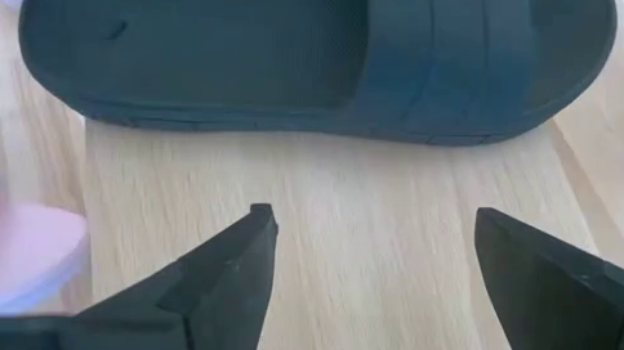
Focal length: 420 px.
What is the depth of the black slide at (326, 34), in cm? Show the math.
Real size ≈ 23.4 cm
Opposite edges: (19, 34), (614, 34)
Size in the image = 614 - 19 = 595 px
Depth = focal length × real size / size in the image = 420 × 23.4 / 595 = 16.5 cm
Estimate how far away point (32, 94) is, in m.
0.328
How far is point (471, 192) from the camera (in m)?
0.174
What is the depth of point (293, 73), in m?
0.168
